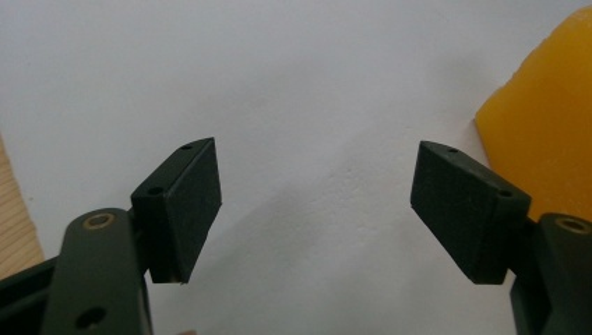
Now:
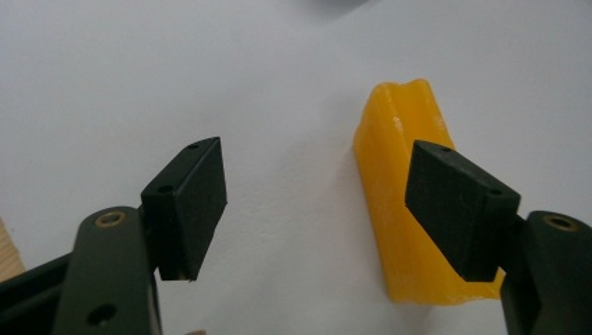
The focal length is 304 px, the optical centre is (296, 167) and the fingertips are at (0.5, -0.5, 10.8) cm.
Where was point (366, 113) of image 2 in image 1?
[534, 62]
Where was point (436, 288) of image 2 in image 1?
out of view
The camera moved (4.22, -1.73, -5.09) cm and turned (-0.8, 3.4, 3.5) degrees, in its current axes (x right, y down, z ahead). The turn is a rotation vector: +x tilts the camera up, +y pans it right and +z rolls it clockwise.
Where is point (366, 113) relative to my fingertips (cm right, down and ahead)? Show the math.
In image 1: (534, 62)
Lens distortion: small
Corrected for the turn = (534, 62) rotated by (0.8, -3.4, -3.5) degrees = (501, 48)
Shift in x = 501 - 366 = 135 px
Pixels from centre = 501 - 296 = 205 px
Depth = (focal length × move right - pixels from centre × move ahead) / shift = (304 × 4.22 - 205 × (-5.09)) / 135 = (1282.88 - (-1043.45)) / 135 = 2326.33 / 135 = 17.2 cm
Right of the camera = (x - centre x) × depth / focal length = (366 - 296) × 17.2 / 304 = 4.0 cm
Down from the camera = (y - centre y) × depth / focal length = (113 - 167) × 17.2 / 304 = -3.1 cm
Offset = (right, down, depth) - fingertips = (4.0, -3.1, 17.2) - (0.5, -0.5, 10.8) = (3.5, -2.6, 6.4) cm
Is that point where the fingertips would close? no
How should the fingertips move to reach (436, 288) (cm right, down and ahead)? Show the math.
In image 1: out of view, so can't triangulate
Estimated depth ≈ 12.4 cm
Right of the camera = (x - centre x) × depth / focal length = (436 - 296) × 12.4 / 304 = 5.7 cm
Down from the camera = (y - centre y) × depth / focal length = (288 - 167) × 12.4 / 304 = 4.9 cm
Offset = (right, down, depth) - fingertips = (5.7, 4.9, 12.4) - (0.5, -0.5, 10.8) = (5.2, 5.4, 1.6) cm
Is that point where the fingertips would close? no
